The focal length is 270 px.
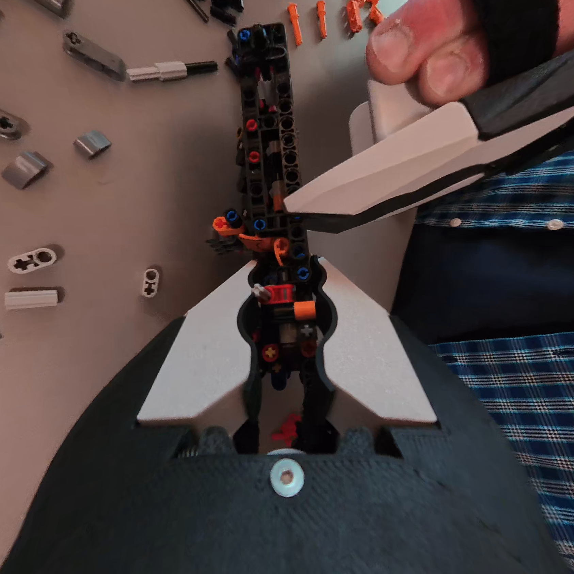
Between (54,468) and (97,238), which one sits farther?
(97,238)

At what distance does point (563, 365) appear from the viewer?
21.8 centimetres

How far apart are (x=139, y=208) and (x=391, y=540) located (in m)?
0.165

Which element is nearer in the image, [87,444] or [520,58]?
[87,444]

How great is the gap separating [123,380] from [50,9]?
167 mm

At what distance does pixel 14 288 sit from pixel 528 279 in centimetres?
36.8

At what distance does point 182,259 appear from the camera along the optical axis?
6.47 inches

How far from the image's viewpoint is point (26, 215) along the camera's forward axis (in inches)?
4.74

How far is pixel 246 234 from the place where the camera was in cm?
13.2

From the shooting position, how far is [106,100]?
0.138 metres

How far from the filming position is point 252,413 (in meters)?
0.077

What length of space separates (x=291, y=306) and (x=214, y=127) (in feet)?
0.442

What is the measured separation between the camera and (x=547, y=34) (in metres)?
0.080

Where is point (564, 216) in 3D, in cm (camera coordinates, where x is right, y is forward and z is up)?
(25.1, 24.8, 6.4)

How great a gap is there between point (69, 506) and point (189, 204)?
0.149 meters

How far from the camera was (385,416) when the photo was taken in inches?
2.46

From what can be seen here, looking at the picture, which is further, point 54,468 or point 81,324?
point 81,324

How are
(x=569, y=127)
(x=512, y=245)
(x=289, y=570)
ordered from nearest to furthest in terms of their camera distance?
(x=289, y=570)
(x=569, y=127)
(x=512, y=245)

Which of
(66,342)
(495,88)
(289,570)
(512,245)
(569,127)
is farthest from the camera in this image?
(512,245)

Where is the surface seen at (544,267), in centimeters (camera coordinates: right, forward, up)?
(23.5, 25.0, 1.8)

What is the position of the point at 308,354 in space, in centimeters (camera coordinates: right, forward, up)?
(0.9, 11.7, -2.9)

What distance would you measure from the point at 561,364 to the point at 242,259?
10.42 inches

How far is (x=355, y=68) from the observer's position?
26.3 cm
